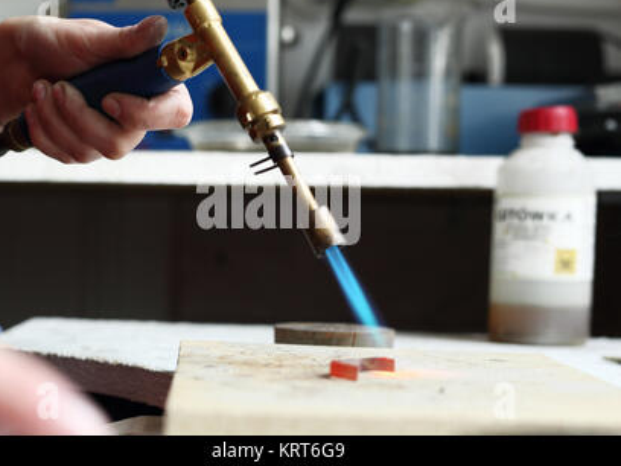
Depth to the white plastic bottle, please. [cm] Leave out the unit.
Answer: 79
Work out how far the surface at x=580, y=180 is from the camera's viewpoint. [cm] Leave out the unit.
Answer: 80
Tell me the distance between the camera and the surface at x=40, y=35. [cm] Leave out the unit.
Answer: 72
